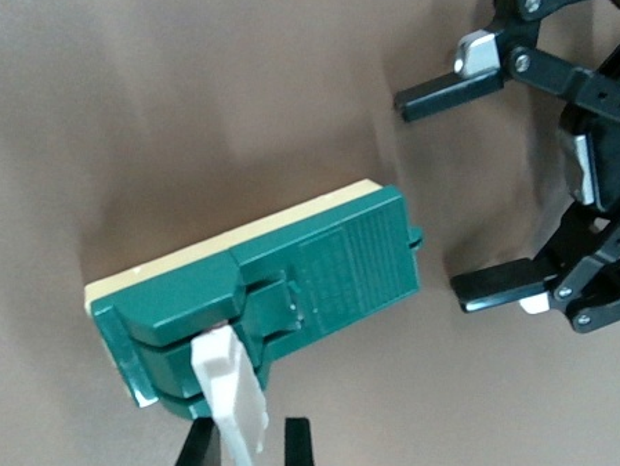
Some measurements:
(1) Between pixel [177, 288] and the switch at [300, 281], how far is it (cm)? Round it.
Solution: Approximately 4 cm
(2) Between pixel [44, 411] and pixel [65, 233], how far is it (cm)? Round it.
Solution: Approximately 7 cm
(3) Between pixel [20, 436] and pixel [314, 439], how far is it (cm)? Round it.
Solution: Approximately 13 cm
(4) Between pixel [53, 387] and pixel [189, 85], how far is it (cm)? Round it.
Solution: Approximately 12 cm
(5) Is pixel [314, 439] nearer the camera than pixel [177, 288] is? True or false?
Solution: False
